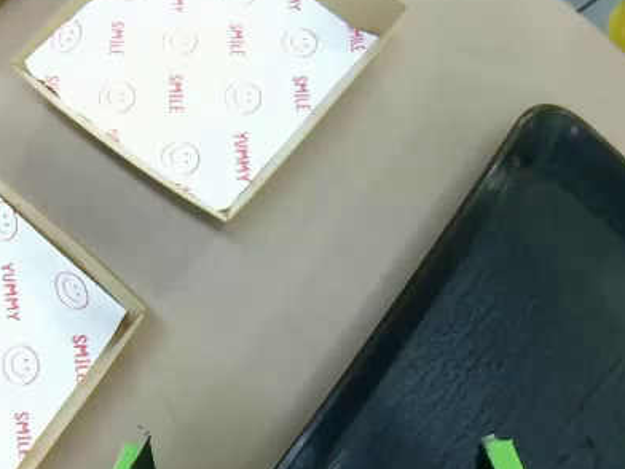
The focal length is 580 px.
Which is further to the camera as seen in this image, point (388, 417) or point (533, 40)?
point (533, 40)

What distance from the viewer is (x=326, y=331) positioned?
25.3 centimetres

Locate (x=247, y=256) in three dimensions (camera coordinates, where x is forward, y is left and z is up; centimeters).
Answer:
(25.7, 2.9, -0.9)

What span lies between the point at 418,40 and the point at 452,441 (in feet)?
0.681

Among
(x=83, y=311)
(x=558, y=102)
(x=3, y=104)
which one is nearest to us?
(x=83, y=311)

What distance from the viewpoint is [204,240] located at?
25.6 centimetres

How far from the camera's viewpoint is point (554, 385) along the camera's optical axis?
0.842 ft

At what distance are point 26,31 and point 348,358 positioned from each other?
23.8 centimetres

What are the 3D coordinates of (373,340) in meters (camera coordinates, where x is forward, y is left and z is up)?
(0.232, -0.025, -0.043)

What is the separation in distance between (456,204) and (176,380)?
0.156 meters

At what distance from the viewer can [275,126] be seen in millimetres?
275

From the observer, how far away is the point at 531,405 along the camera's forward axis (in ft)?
0.828

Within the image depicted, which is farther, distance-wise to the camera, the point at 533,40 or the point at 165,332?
the point at 533,40

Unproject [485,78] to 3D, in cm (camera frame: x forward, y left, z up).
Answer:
(30.2, -9.5, 8.7)

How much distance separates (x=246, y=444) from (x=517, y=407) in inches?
4.99

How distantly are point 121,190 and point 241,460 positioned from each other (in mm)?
133

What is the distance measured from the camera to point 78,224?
25.0 centimetres

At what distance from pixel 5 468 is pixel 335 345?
0.160 meters

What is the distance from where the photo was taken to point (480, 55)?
1.005ft

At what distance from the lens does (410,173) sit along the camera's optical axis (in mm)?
279

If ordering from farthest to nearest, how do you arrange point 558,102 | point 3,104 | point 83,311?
point 558,102
point 3,104
point 83,311

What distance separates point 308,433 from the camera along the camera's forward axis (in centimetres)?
21.7
